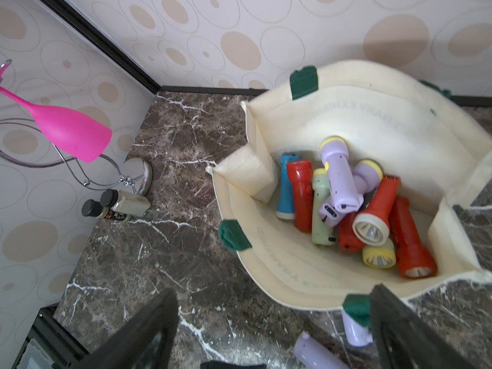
Which side of the gripper, from the camera's view, would an incorrect description put the red flashlight at (298, 168) on, right or left?
Answer:
left
Which border of the frame, right or left, lies nearest the bag at (400, 126)?
Answer:
right
